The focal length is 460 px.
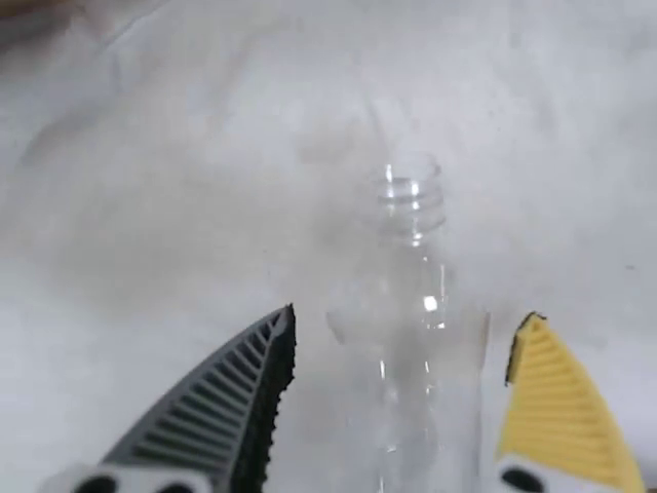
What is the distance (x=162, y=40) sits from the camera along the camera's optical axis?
114 mm

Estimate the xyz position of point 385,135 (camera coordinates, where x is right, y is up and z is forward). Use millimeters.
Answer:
(15, 30, 124)

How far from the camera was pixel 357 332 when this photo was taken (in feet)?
0.49

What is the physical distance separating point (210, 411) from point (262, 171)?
64 millimetres

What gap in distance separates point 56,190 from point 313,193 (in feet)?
0.23

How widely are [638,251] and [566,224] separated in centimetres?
2.5

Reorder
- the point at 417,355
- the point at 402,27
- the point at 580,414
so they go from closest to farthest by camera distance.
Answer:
the point at 580,414 → the point at 402,27 → the point at 417,355

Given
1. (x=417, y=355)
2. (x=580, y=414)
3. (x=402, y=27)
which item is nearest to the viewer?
(x=580, y=414)

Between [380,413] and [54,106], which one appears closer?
[54,106]

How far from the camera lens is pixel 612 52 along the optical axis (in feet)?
0.38

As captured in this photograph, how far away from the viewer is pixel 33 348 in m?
0.15

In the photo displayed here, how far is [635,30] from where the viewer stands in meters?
0.11

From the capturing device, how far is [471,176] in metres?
0.13

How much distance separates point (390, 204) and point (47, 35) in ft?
0.32

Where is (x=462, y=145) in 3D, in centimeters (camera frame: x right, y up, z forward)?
(3.5, 2.7, 12.4)

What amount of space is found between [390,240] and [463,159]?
0.100 feet

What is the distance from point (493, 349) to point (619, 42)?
91 mm

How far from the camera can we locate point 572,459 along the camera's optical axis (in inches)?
3.17

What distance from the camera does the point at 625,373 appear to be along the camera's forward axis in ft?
0.51

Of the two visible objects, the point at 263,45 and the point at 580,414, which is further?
the point at 263,45

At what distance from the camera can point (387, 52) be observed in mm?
116

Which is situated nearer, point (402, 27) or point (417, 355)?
point (402, 27)

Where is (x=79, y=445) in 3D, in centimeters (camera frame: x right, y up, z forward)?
(-9.1, -7.2, 16.9)
